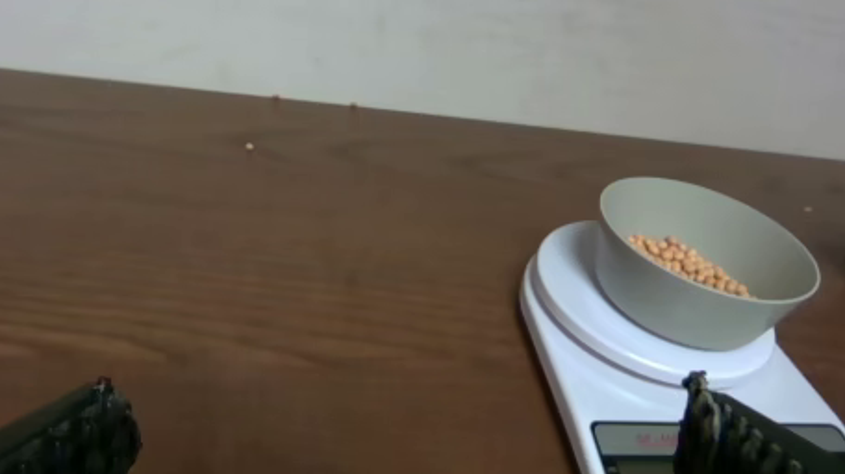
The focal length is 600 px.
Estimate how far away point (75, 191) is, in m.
0.406
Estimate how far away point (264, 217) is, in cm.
41.8
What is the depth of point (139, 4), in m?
0.536
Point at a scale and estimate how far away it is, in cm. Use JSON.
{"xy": [616, 369], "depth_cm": 31.4}
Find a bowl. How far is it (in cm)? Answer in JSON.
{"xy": [706, 317], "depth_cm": 29.7}
